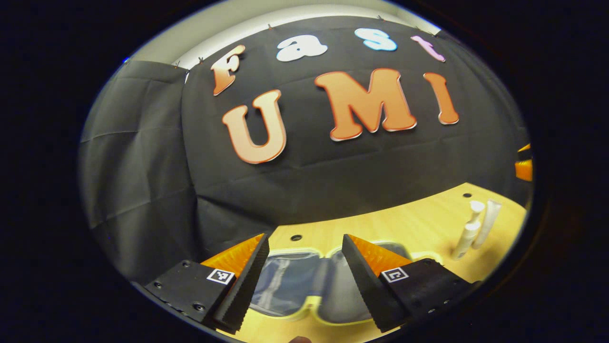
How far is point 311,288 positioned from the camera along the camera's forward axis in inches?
11.13

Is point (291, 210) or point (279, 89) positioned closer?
point (279, 89)

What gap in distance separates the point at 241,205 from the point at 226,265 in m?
0.725

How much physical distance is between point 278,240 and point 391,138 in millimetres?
711

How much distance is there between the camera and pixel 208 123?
2.028ft

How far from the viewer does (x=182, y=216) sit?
63.3 centimetres

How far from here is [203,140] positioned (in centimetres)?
65.2

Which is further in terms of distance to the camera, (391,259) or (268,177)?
(268,177)

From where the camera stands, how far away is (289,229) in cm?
71.6

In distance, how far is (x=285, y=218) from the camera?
0.739 metres

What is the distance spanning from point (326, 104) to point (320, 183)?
0.368m

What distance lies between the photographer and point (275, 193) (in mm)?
692

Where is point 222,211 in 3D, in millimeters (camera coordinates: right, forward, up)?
(-462, 758, -237)

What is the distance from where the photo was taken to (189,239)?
617mm

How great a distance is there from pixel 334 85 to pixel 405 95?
0.301 m

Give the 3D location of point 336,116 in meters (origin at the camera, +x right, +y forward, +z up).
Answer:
(0.125, 0.535, 0.252)

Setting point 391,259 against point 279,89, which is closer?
point 391,259

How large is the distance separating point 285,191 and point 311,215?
0.185m

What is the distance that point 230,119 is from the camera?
59.6cm

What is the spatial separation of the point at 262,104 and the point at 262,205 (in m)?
0.537

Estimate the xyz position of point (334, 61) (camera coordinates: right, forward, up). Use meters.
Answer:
(0.124, 0.451, 0.525)
